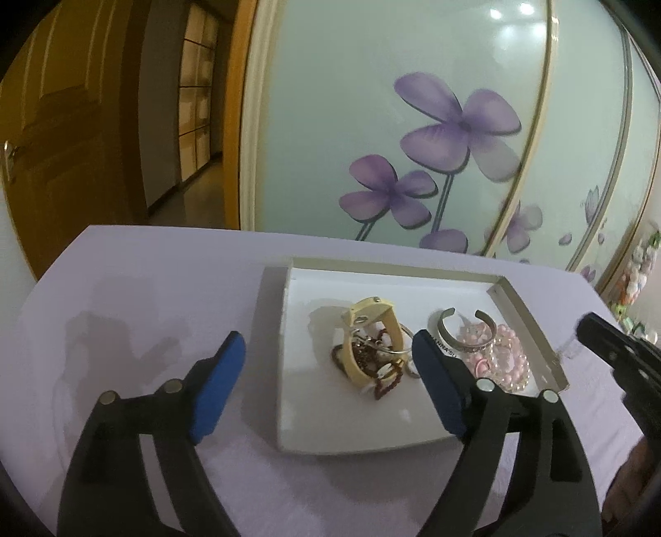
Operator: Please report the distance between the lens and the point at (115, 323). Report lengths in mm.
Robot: I'd say 179 millimeters.
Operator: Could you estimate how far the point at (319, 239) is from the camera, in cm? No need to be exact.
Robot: Its depth is about 35 centimeters.
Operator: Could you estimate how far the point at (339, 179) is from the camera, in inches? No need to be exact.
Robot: 25 inches.
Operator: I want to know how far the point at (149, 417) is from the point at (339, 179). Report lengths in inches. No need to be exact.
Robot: My estimate is 25 inches.
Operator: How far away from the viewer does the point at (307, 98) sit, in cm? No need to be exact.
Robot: About 49 centimeters.
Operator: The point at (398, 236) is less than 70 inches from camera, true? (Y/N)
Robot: Y
